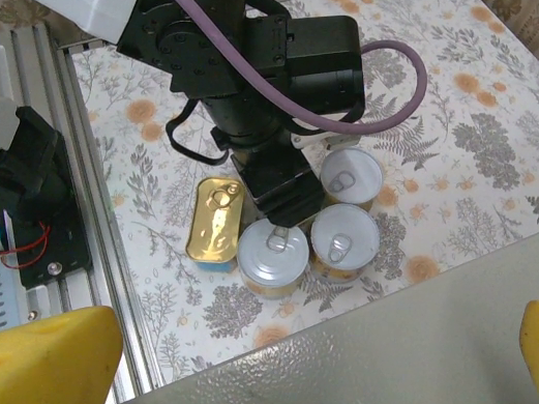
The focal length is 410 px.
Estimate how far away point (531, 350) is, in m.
0.090
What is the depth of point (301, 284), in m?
0.467
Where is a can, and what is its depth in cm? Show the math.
Location: (345, 231)
Edge pixels: (345, 204), (345, 282)
Size in the image = 282 - 204 = 78 px
Actual size: about 8.7 cm
Distance = focal length * actual size / size in the image = 410 * 8.7 / 78 = 45.7 cm
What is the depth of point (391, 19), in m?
0.707
